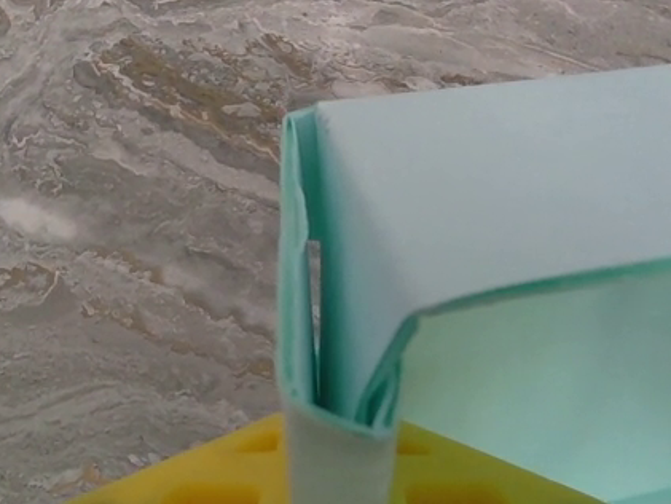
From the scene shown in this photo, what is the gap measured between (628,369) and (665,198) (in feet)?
0.21

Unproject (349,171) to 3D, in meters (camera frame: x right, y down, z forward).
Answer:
(0.002, -0.011, 0.084)

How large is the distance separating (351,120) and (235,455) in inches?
1.97

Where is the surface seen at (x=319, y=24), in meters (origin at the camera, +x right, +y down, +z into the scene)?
(-0.008, -0.114, 0.308)

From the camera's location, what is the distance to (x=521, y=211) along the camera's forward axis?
7.2cm

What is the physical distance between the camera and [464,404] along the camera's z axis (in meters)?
0.12

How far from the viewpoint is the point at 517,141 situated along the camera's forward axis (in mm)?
87

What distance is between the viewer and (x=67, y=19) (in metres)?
0.27

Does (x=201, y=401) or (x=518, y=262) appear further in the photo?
(x=201, y=401)

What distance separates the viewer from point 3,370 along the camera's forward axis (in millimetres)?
196

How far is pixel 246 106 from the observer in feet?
0.89

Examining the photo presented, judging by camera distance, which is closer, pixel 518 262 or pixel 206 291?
pixel 518 262

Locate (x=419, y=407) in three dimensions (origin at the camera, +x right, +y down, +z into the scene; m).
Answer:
(0.016, 0.030, 0.122)

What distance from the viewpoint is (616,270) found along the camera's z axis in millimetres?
64

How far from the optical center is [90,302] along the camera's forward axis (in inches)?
8.43

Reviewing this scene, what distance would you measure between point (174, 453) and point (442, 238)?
0.530 feet

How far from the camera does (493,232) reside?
69 mm

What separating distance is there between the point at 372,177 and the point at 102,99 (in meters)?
0.21

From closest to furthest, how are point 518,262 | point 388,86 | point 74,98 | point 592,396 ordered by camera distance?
point 518,262 → point 592,396 → point 74,98 → point 388,86

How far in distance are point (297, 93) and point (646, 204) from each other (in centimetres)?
22.7

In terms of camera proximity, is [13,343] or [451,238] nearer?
[451,238]

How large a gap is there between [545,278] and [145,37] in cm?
25.6

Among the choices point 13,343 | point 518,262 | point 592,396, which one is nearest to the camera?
point 518,262
